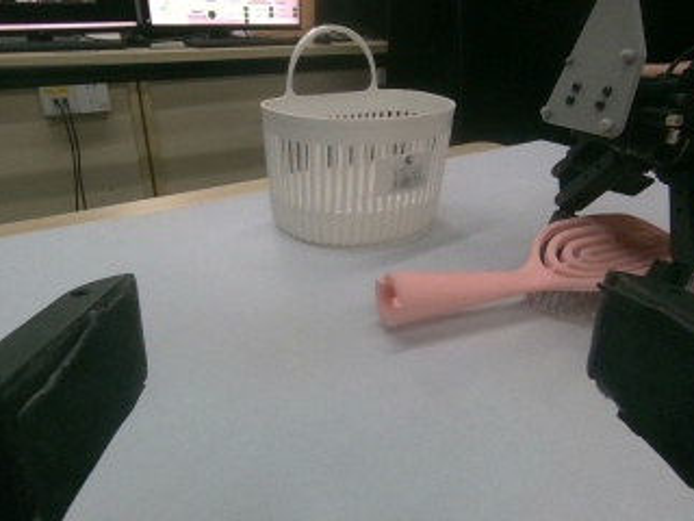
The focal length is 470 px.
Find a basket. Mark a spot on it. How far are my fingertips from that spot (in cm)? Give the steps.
Where the fingertips would meet: pixel (360, 291), depth ≈ 11.4 cm
Basket: pixel (354, 144), depth ≈ 32.4 cm
Forward = object depth − fingertip depth = 32.4 − 11.4 = 21.0 cm
Right of the fingertips ≈ 1.4 cm
Down from the fingertips ≈ -8.7 cm
Total distance = √(forward² + right² + down²) = √(21.0² + 1.4² + (-8.7)²) = 22.8 cm
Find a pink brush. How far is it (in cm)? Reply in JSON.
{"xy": [584, 246], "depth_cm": 29.9}
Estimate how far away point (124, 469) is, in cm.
19.1
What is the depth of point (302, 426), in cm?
21.1
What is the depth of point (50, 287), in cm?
31.4
